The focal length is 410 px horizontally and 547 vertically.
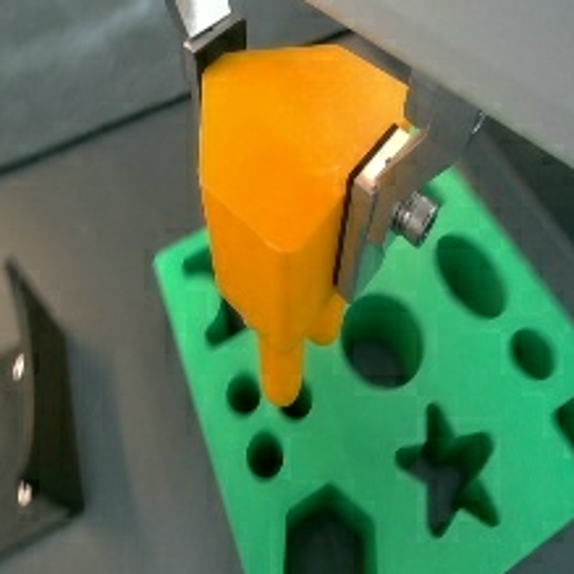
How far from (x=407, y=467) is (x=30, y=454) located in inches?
8.78

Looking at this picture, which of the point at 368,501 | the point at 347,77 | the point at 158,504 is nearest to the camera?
the point at 347,77

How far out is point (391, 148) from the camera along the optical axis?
11.9 cm

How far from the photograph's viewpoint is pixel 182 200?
0.385m

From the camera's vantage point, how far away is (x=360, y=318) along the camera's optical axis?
29.5 cm

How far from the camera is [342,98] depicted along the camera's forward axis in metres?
0.134

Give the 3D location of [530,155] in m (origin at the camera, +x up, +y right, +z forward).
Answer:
(0.092, 0.228, 0.395)

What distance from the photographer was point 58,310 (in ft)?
1.106

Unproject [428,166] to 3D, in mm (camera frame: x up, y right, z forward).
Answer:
(22, 34, 102)

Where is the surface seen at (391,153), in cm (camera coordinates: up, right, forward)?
(2.8, 2.9, 11.7)

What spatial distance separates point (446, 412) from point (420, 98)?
18.6 centimetres

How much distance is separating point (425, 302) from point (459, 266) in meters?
0.057

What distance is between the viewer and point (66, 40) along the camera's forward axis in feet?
1.332

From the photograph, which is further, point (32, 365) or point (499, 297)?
point (499, 297)

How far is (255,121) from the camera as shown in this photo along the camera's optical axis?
129mm

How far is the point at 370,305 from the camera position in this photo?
0.288 meters

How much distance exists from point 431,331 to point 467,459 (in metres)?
0.064

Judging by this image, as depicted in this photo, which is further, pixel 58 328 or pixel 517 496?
pixel 58 328

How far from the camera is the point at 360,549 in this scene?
0.259m

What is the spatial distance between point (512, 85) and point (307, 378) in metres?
0.201

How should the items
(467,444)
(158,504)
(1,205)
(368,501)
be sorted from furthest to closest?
(1,205), (158,504), (467,444), (368,501)

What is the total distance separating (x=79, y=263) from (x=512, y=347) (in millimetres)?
348
